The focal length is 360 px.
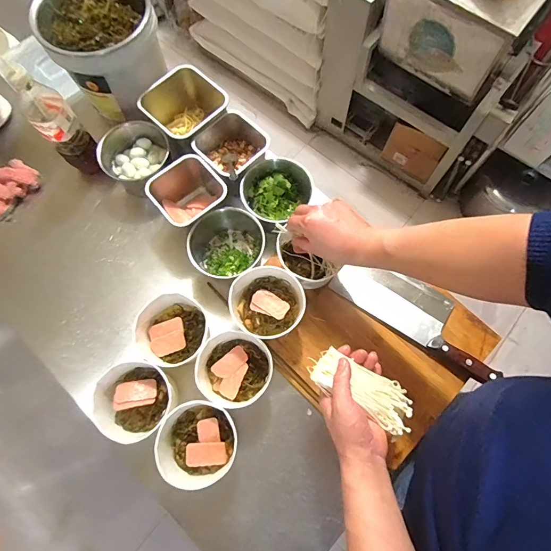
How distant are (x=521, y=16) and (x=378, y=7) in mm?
412

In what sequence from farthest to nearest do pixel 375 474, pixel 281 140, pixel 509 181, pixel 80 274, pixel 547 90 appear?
1. pixel 281 140
2. pixel 509 181
3. pixel 547 90
4. pixel 80 274
5. pixel 375 474

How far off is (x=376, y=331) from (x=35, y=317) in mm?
615

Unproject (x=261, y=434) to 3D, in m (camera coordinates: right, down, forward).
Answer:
(-0.023, 0.266, 0.602)

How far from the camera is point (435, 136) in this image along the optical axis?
1.393 m

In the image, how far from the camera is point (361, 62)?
1.313 m

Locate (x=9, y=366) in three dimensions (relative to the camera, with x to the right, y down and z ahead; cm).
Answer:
(-108.0, 37.3, 151.1)

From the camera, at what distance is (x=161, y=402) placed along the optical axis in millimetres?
591

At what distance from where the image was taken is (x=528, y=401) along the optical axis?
0.321 m

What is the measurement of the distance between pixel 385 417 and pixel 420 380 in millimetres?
163

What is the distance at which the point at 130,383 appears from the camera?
59.5cm

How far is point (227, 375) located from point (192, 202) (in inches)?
13.93

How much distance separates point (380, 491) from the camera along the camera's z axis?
40.7 centimetres

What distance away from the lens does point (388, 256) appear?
47.8 cm

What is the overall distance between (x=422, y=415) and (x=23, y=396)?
1572 millimetres

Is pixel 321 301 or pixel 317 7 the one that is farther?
pixel 317 7

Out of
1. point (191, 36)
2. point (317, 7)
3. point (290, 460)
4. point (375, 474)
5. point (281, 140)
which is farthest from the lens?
point (191, 36)

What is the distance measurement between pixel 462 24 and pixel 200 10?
122.4 centimetres

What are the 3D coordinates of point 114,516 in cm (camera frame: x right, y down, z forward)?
(-60.0, 90.4, 136.4)

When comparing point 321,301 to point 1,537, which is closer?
point 321,301

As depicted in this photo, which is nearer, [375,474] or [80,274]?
[375,474]

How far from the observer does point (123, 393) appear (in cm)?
58.4

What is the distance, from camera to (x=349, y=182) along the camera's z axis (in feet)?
5.578
